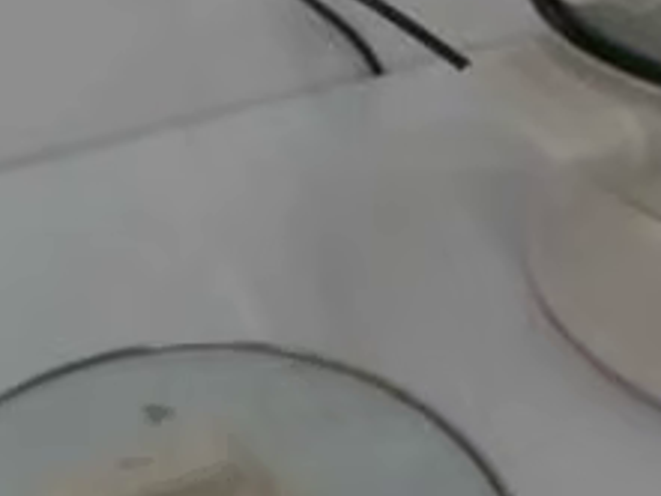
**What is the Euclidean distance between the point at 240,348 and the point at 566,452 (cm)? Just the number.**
15.4

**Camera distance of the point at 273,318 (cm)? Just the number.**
50.1

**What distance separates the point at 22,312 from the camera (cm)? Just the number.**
51.6

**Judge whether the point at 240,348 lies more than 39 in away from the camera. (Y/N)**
N

